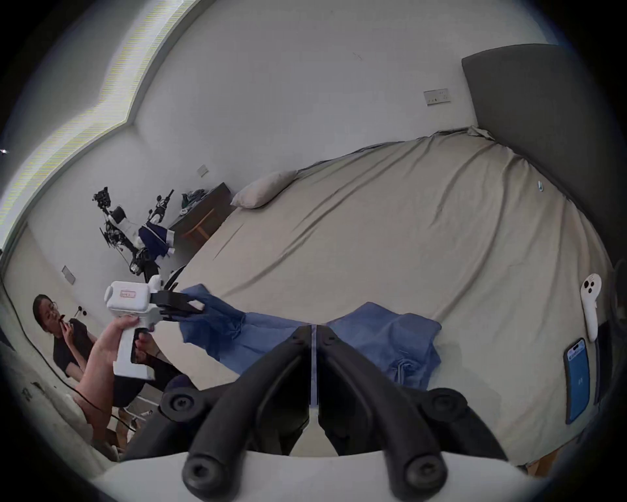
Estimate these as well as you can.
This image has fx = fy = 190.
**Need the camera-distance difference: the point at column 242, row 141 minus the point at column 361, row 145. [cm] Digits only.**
20.5

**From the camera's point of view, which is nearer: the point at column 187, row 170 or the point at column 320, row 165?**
point at column 320, row 165

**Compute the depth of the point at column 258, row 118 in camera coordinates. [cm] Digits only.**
117.6

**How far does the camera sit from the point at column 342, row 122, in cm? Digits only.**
106.5

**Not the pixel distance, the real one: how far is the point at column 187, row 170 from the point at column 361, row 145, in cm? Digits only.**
192.8

